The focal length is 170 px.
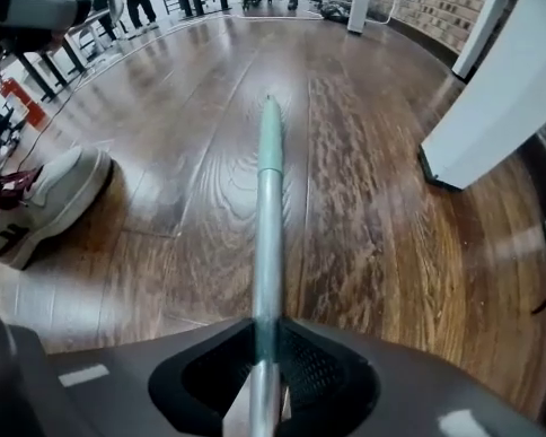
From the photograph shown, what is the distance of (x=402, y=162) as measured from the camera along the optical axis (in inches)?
6.24

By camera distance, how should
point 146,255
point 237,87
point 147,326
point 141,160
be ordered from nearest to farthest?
point 147,326
point 146,255
point 141,160
point 237,87

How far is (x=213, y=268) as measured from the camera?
0.381 ft

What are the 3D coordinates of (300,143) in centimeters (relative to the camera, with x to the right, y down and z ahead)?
(2.8, -7.5, 16.5)

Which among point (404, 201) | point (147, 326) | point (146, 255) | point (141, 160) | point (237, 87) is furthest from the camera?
point (237, 87)

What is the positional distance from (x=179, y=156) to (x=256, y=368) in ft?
0.666

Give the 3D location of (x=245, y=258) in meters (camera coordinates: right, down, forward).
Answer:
(-0.020, 0.029, 0.120)

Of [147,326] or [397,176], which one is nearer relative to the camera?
[147,326]

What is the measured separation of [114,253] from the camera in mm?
119

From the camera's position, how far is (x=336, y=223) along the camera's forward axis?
0.429ft

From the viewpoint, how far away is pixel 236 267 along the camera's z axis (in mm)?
117

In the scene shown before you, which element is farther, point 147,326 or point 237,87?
point 237,87

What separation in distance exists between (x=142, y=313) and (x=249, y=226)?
11.1 cm

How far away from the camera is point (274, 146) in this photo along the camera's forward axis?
147mm

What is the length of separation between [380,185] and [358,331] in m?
0.127

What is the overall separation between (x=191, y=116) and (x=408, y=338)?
12.55 inches

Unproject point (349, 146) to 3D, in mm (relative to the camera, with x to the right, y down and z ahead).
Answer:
(79, -76, 165)

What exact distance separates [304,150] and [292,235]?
8.7 cm

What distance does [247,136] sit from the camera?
0.555ft

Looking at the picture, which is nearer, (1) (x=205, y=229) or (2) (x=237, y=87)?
(1) (x=205, y=229)

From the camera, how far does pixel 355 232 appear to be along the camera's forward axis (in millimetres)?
128

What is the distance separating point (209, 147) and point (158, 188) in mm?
65

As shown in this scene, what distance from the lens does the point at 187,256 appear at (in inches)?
4.70
